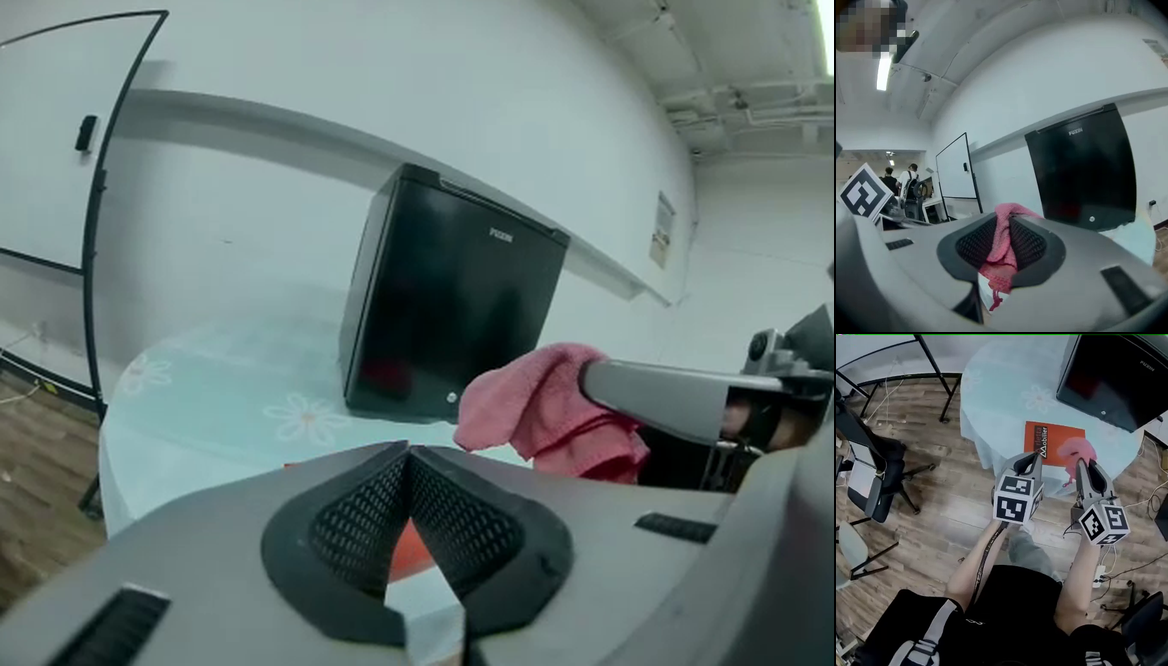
<question>Out of the spot at pixel [333, 147] and the cloth at pixel [543, 407], which one is the farther away? Use a full sentence.</question>
<answer>As for the spot at pixel [333, 147] and the cloth at pixel [543, 407], the farther away is the spot at pixel [333, 147].</answer>
<question>How far into the scene is the spot at pixel [540, 204], counting from the camera? Roughly is fine. Use a full sentence.</question>
<answer>Measured from the camera, the spot at pixel [540, 204] is 1.04 m away.</answer>
<question>How much distance separates the camera from the spot at pixel [232, 210]? Roughly is fine. Use a full sentence.</question>
<answer>The distance from the camera to the spot at pixel [232, 210] comes out to 0.77 m.</answer>
<question>Can you tell how far the spot at pixel [187, 307] is from the camera? Roughly is fine. Use a full sentence.</question>
<answer>The depth of the spot at pixel [187, 307] is 0.81 m.</answer>
<question>Does the spot at pixel [623, 158] appear deeper in the image than the spot at pixel [246, 207]? True or false?</question>
<answer>true</answer>
<question>What's the length of the vector from the cloth at pixel [543, 407] to the spot at pixel [232, 210]? Roughly is fine. Use a full sentence.</question>
<answer>The straight-line distance between the cloth at pixel [543, 407] and the spot at pixel [232, 210] is 1.10 m.</answer>
<question>How far is the spot at pixel [623, 158] away from the spot at pixel [333, 147]? Roughly is fine. Use a full sentence.</question>
<answer>The distance separating the spot at pixel [623, 158] and the spot at pixel [333, 147] is roughly 1.70 m.</answer>
<question>How far away from the viewer does the spot at pixel [555, 222] sit? Roughly is fine. Use a full sentence.</question>
<answer>The spot at pixel [555, 222] has a depth from the camera of 1.11 m.</answer>
